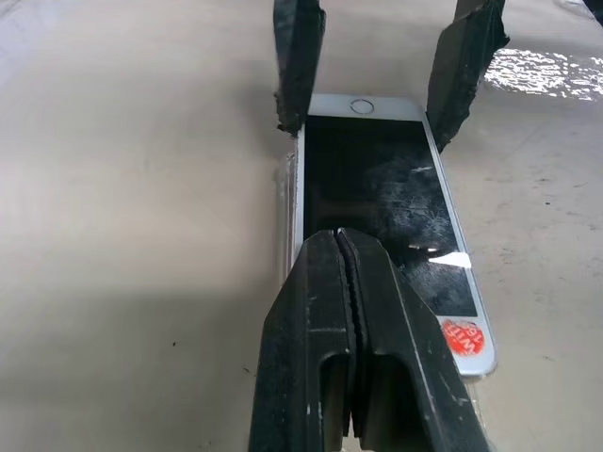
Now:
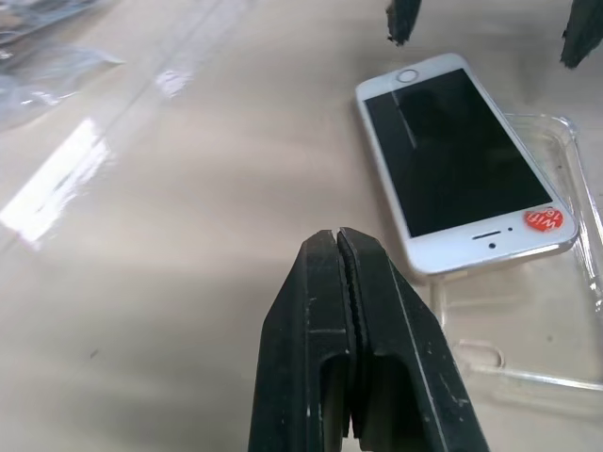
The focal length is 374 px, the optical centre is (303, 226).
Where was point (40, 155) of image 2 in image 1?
out of view
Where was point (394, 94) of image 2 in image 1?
moved
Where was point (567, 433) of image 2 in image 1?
out of view
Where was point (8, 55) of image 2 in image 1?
out of view
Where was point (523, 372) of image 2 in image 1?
out of view
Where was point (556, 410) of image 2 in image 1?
out of view
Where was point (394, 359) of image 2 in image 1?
on the gripper
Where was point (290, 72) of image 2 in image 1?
[101, 101]
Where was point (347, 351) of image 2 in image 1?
on the gripper
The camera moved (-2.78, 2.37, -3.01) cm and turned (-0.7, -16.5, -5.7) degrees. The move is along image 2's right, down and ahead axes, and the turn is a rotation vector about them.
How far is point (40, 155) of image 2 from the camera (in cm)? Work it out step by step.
Match in image 1: out of view, so can't triangulate
Estimated depth ≈ 20.2 cm
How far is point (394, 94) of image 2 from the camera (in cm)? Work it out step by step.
Match in image 1: it moved, so can't triangulate
Estimated depth ≈ 18.2 cm
